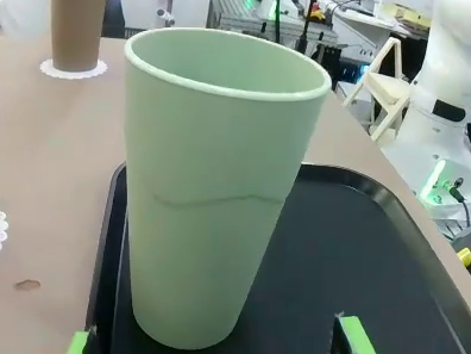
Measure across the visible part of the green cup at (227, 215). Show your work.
True size ~ 16.1 cm
Endpoints: (227, 31), (227, 335)
Size in the image = 335 - 31 = 304 px
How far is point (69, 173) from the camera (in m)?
0.37
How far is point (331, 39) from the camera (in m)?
1.58
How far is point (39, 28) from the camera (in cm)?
273.2
